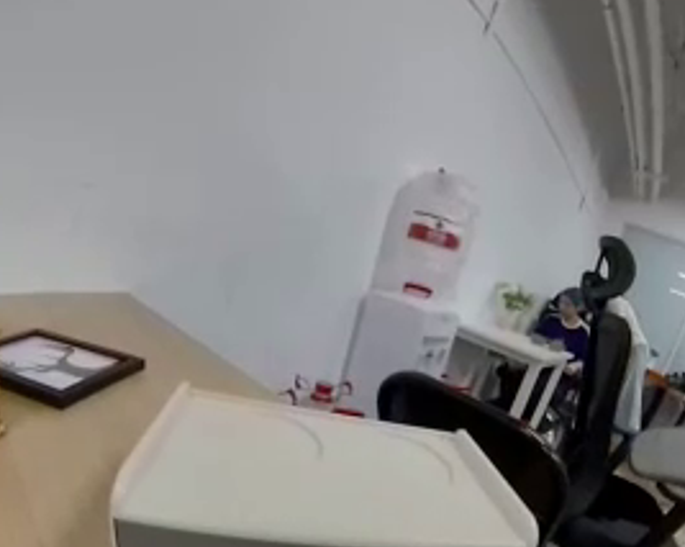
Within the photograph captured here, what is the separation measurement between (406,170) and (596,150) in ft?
9.82

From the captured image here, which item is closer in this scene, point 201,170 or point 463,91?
point 201,170

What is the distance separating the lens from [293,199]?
3.946 ft

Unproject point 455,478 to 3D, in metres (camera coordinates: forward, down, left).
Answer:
(0.239, 0.142, -0.081)

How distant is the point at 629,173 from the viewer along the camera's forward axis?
4080mm

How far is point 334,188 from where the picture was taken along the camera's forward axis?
131.4cm

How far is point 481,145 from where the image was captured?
1921 mm

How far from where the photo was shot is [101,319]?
2.105ft

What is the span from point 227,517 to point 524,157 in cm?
260.2

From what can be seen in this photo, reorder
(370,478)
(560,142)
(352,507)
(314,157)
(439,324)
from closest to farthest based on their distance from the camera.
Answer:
(352,507), (370,478), (314,157), (439,324), (560,142)

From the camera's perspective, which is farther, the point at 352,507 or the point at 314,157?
the point at 314,157

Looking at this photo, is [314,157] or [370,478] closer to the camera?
[370,478]

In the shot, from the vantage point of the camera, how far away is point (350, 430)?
28.0 cm

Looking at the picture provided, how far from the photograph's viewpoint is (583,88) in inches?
113.17

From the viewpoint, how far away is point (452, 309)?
58.92 inches

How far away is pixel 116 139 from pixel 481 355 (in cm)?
225.5

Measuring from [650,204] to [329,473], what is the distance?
17.410 feet

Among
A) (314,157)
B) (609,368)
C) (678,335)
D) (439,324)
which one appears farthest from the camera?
(678,335)

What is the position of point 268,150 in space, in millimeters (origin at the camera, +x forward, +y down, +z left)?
(1108, -341, 201)

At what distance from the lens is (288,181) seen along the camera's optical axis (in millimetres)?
1177

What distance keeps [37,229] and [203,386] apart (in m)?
0.57

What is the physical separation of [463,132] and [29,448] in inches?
74.19

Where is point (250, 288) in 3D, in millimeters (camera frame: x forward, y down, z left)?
(1145, 38, 268)
